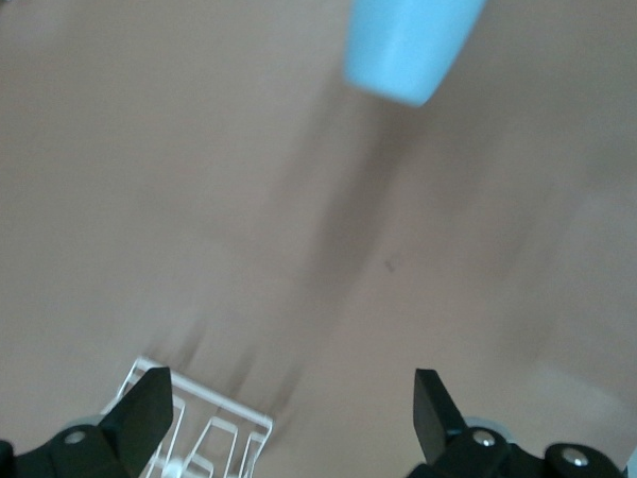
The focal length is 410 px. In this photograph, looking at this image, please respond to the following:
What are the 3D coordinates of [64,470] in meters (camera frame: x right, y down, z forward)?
(-0.058, 0.052, 0.092)

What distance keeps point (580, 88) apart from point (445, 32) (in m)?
0.528

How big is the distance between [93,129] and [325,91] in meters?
0.335

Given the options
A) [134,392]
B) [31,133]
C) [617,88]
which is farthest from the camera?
[617,88]

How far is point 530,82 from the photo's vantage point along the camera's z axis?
1.992 feet

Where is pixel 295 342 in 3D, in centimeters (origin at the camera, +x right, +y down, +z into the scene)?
(-3.5, 15.7, 62.4)

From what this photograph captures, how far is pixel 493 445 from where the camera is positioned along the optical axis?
0.102 m

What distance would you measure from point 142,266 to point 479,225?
1.659ft

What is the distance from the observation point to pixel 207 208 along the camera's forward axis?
599mm

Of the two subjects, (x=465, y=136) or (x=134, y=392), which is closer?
(x=134, y=392)

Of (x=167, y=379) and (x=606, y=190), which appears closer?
(x=167, y=379)

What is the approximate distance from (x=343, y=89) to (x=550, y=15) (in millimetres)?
326

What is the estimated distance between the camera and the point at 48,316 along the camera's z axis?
601 mm

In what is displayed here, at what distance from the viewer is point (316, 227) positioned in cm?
61.0

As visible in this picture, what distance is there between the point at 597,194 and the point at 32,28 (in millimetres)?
858

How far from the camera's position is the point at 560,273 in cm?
63.6

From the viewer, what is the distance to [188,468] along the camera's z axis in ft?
2.069

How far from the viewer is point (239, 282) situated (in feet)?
2.005

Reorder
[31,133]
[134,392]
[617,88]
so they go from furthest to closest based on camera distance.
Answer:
[617,88] → [31,133] → [134,392]

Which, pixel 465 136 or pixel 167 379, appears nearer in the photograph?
pixel 167 379

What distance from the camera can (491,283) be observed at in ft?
2.073

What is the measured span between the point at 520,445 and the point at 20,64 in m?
0.943

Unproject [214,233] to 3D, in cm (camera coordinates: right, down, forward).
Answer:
(-15.2, -0.9, 60.3)
